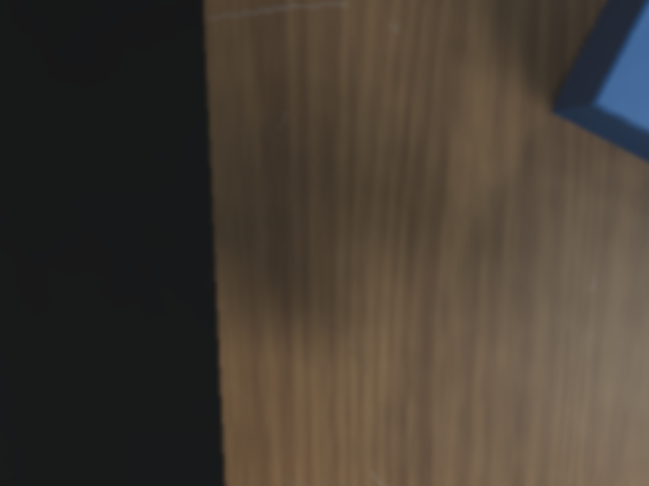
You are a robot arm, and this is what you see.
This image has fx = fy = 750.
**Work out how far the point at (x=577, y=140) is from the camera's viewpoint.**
21.3 centimeters

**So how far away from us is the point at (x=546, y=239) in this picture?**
21.9 centimeters

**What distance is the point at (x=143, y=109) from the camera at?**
81.7 centimeters

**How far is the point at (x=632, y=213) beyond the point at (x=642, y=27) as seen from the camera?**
7.6 centimeters

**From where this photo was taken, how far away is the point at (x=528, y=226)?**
21.9 centimeters

